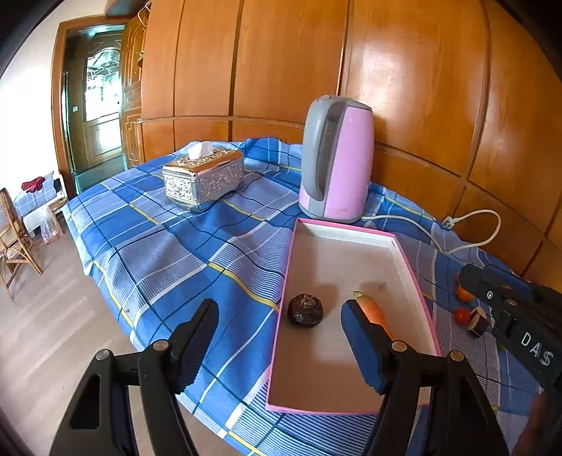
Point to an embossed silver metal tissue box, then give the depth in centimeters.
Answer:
(204, 177), 39.8 centimeters

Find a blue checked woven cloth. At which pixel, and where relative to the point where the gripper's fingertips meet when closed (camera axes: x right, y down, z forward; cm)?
(176, 253), offset (-16.5, -2.1, 18.8)

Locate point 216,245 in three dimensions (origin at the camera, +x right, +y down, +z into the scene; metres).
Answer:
(-0.100, 0.001, 0.338)

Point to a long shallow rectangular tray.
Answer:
(404, 253)

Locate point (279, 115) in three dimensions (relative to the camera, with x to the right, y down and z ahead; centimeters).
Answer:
(0.0, -40.1, 58.5)

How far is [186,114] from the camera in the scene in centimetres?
75.4

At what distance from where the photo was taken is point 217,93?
63.3 cm

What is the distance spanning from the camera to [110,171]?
2.45 metres

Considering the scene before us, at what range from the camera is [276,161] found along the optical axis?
0.66 meters

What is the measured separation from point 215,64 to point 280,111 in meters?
0.35

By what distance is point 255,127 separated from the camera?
2.142 ft

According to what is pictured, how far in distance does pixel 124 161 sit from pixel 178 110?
6.490 feet

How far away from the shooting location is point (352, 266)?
0.32 metres

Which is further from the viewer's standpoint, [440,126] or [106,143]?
[106,143]

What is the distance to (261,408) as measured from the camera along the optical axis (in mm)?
158

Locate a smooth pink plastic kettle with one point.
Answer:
[337,161]

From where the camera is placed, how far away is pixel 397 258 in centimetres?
33.1

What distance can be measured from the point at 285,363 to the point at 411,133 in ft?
1.86

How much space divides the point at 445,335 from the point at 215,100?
36.79 inches

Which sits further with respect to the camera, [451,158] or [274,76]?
[274,76]

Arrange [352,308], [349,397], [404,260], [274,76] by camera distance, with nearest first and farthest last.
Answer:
[352,308] → [349,397] → [404,260] → [274,76]
